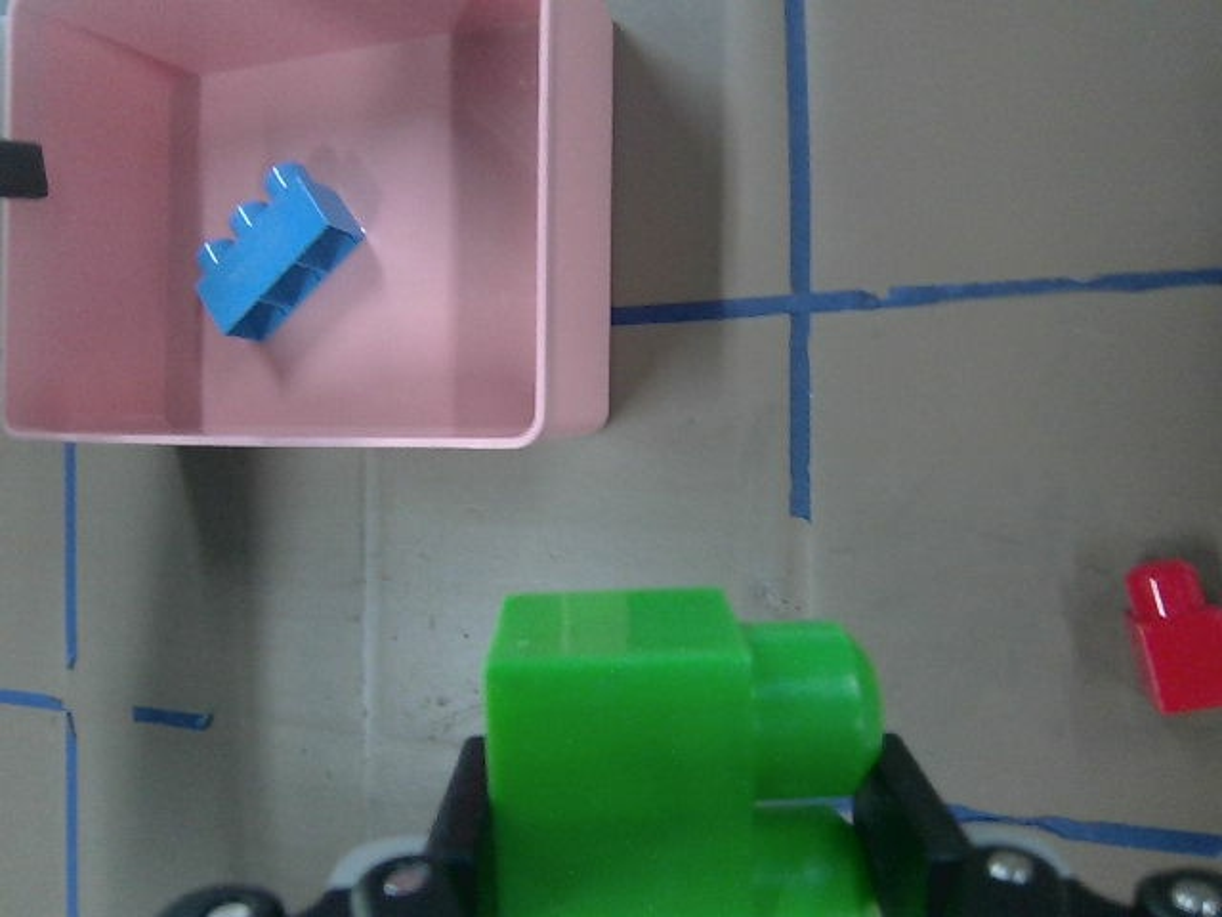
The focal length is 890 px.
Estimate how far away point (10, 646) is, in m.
0.620
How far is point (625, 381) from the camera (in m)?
0.463
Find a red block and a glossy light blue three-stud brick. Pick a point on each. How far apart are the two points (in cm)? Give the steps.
Red block: at (1173, 625), depth ~ 35.2 cm
Glossy light blue three-stud brick: at (291, 239), depth ~ 49.1 cm
Gap across the image ~ 44.2 cm
Depth gap = 49.1 - 35.2 = 13.9 cm
Straight-line distance = sqrt(gap across the image**2 + depth gap**2) = sqrt(44.2**2 + 13.9**2) = 46.3 cm
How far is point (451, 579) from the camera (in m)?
0.499
